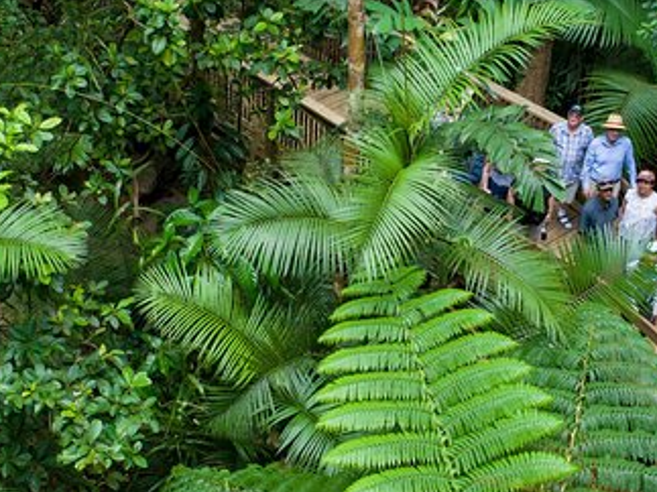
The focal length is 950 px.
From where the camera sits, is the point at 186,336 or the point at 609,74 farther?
the point at 609,74

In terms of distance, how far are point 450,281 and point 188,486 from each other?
2.04 m

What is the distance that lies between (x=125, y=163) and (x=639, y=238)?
394cm

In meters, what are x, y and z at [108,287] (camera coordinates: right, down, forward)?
(-1.42, 0.27, 6.11)

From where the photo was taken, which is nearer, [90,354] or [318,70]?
[90,354]

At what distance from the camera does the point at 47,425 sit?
568 centimetres

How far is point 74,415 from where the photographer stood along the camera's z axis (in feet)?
16.6

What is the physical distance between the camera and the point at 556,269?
578cm

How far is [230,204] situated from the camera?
5897mm

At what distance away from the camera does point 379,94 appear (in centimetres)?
593

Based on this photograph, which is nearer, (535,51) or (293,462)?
(293,462)

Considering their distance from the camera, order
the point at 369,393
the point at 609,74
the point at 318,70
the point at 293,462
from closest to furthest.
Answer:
the point at 369,393
the point at 293,462
the point at 318,70
the point at 609,74

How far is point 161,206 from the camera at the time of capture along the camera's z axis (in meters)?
8.86

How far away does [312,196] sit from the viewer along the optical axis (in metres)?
5.66

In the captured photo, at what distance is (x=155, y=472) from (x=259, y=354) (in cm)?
132

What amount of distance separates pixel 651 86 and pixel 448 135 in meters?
5.38

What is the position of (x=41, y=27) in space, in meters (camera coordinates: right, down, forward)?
(-1.94, -1.48, 6.40)

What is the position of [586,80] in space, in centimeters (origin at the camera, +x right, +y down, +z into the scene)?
(317, -204, 1166)

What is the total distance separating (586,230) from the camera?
25.4 ft

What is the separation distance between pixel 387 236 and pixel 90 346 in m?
1.98

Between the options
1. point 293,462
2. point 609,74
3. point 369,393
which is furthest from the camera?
point 609,74

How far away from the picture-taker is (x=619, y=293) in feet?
19.8

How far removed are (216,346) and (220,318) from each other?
0.17 metres
